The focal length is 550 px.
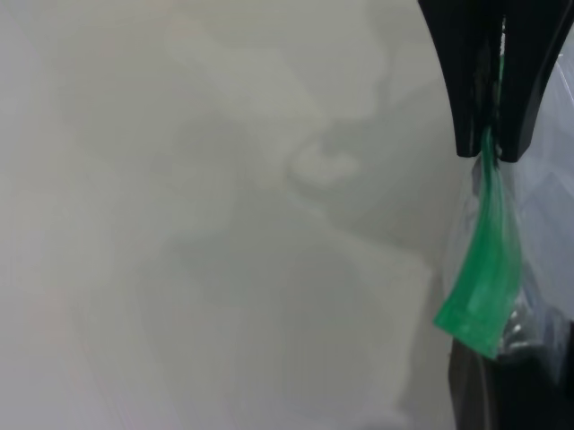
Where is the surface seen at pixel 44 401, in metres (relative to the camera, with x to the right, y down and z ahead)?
(-0.150, 0.109, 0.335)

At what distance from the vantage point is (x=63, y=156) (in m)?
0.416

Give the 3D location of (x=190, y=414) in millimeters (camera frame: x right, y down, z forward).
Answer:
(-58, 110, 313)

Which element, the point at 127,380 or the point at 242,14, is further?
the point at 242,14

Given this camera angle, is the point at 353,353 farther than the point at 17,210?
No

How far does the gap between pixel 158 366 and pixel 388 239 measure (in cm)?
15.9

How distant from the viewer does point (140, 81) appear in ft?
1.413

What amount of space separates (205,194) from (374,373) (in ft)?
0.537

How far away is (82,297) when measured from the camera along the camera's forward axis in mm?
365

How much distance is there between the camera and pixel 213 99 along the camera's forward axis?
0.409 meters

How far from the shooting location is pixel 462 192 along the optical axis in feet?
1.104

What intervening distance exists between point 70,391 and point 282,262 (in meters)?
0.149

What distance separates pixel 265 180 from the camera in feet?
1.219

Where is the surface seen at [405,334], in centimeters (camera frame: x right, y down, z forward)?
(6.4, 6.4, 31.1)

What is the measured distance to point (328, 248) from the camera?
1.124 ft

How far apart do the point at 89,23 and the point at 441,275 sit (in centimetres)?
35.6

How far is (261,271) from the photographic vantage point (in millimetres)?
346

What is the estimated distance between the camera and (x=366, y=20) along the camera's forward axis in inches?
15.90

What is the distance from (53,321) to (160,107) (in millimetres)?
171

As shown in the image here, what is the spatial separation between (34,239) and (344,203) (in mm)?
220

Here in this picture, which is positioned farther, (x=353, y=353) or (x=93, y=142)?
(x=93, y=142)
